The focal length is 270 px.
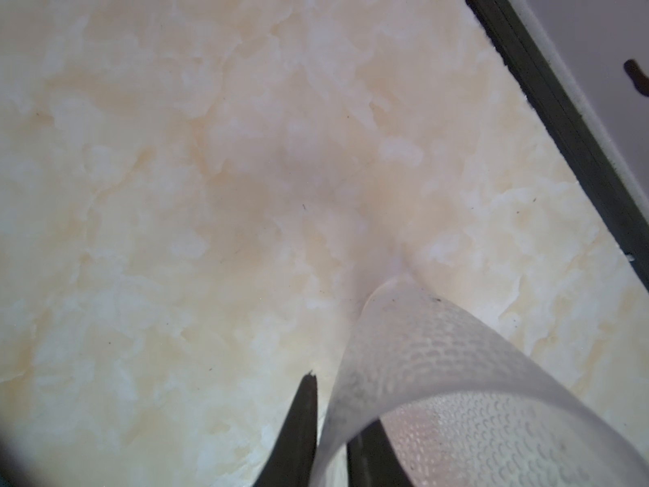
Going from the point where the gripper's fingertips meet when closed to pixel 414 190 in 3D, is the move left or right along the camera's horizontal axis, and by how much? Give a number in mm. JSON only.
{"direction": "right", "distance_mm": 51}

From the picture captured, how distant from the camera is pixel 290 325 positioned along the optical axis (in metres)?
0.157

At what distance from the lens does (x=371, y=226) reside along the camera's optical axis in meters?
0.154

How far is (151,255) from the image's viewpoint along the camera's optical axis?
6.01 inches

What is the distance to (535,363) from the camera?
6.15 inches

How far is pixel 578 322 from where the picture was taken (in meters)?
0.161

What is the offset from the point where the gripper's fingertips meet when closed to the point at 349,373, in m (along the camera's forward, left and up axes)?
(0.001, -0.008, 0.004)

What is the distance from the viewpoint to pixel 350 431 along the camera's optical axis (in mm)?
70

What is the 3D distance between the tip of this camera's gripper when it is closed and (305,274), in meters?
0.067

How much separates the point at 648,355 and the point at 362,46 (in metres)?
0.241

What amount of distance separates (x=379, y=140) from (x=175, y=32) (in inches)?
4.86

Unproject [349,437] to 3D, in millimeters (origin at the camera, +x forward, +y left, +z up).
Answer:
(69, -6, -44)

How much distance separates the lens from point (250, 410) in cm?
16.0

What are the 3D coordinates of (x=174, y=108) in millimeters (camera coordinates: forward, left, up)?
(148, 82, 69)

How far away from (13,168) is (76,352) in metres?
0.098

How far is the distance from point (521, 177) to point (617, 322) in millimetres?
100

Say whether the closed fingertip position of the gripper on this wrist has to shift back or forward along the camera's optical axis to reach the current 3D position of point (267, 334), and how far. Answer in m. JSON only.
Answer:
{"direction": "forward", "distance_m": 0.061}

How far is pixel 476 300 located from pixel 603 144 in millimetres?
164

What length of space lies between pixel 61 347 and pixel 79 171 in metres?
0.091

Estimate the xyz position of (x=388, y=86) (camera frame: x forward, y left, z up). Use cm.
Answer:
(15.0, -3.6, 8.3)

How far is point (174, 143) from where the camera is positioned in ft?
0.489

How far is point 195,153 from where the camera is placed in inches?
5.89
